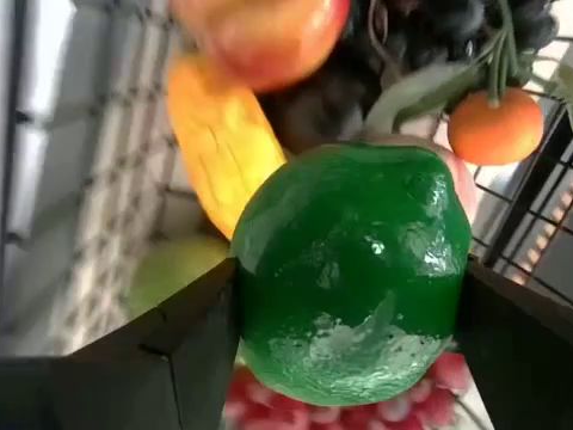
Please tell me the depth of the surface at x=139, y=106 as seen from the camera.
Estimated at 20.9 cm.
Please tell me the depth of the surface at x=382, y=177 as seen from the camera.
Estimated at 8.6 cm.
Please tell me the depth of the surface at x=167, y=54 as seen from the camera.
Estimated at 20.2 cm.
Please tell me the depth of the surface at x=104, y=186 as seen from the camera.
Estimated at 21.9 cm.
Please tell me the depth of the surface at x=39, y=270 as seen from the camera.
Estimated at 22.8 cm.
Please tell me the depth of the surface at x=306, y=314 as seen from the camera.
Estimated at 8.7 cm.
